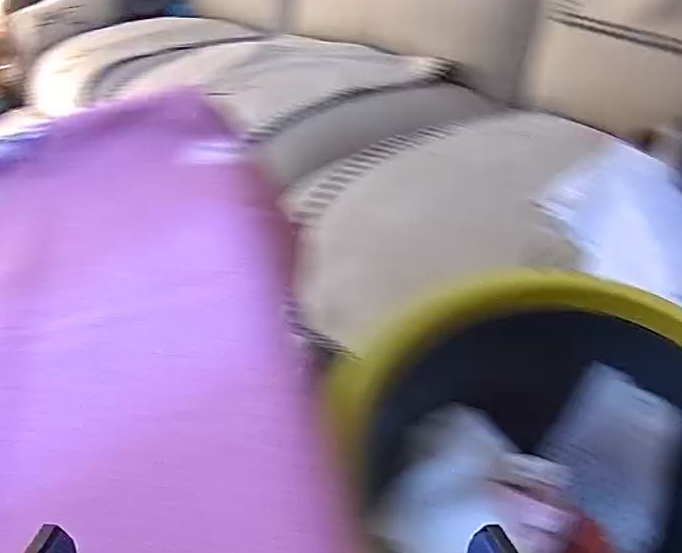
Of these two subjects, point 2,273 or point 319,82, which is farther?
point 319,82

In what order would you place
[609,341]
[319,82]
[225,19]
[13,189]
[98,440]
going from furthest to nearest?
[225,19] > [319,82] > [13,189] > [609,341] > [98,440]

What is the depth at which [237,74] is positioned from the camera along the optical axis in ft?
3.770

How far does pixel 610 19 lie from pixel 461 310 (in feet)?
2.862

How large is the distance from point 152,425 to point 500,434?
22.0cm

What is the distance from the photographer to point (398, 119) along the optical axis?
0.997 metres

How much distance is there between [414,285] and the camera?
69.4cm

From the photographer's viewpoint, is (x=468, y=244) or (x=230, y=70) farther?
(x=230, y=70)

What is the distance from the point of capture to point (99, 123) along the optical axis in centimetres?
38.4

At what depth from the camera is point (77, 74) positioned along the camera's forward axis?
1518mm

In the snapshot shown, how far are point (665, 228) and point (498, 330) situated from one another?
33.9 cm

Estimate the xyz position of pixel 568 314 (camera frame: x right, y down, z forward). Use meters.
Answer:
(0.124, 0.017, 0.318)

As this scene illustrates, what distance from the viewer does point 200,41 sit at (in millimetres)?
1538

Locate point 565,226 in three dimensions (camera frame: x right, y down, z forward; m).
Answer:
(0.208, -0.052, 0.544)

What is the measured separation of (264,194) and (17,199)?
15.8 centimetres

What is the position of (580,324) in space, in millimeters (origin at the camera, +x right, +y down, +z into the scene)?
(132, 22, 318)

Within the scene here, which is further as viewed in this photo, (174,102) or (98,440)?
(174,102)

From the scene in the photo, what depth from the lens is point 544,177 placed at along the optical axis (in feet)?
2.593

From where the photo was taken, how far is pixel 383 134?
3.158ft

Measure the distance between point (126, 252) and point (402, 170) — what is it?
0.567m

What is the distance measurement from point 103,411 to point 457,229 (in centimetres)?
55.7

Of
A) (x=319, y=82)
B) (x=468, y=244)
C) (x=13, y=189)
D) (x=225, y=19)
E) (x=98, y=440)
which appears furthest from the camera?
(x=225, y=19)

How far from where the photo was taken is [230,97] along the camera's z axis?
107.2 centimetres
